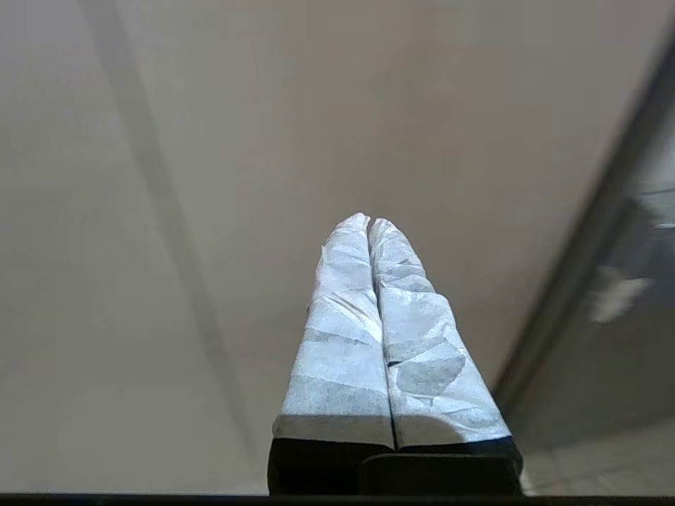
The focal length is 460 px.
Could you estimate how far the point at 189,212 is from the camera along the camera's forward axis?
0.519 metres

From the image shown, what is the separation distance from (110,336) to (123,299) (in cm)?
9.0

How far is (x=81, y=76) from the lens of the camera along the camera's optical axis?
0.385 metres

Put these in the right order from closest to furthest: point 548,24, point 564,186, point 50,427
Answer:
1. point 548,24
2. point 564,186
3. point 50,427

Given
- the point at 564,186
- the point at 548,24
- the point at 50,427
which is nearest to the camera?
the point at 548,24

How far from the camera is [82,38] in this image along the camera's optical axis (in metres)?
0.362

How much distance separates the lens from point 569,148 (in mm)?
550

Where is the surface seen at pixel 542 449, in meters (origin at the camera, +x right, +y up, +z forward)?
(0.498, -0.477, 1.106)

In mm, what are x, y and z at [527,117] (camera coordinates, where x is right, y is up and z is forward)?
(209, 149, 504)

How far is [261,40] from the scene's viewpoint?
391mm

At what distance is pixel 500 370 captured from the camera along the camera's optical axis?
97.3 centimetres

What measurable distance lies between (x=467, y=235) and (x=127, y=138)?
0.439 metres

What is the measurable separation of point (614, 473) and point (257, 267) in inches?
40.55

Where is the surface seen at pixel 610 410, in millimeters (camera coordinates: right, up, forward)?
(605, -348, 1010)

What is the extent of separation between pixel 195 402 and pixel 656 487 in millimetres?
1052

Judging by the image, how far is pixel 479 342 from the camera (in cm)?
86.7

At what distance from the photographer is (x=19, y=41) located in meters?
0.355

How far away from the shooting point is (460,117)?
0.487 m

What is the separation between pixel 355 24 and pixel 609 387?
2.826ft

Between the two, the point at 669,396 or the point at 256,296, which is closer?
the point at 256,296

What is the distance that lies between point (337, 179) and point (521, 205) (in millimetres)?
260

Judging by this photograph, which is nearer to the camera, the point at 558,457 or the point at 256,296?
the point at 256,296

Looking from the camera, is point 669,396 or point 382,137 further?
point 669,396
